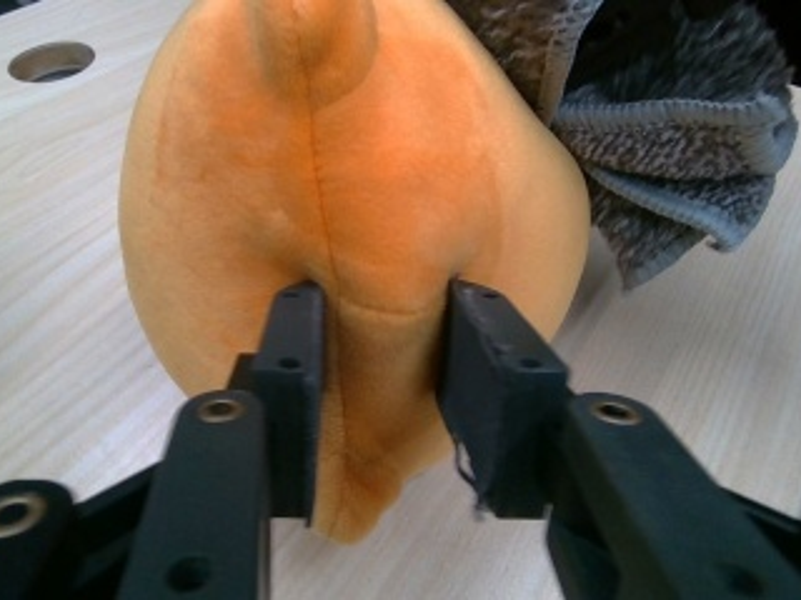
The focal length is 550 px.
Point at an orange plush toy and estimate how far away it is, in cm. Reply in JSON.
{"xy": [346, 163], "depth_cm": 9.0}
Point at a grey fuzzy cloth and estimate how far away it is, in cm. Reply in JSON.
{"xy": [674, 128], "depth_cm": 12.2}
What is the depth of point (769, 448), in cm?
16.8
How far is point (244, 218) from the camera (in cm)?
9.7
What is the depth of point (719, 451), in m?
0.17
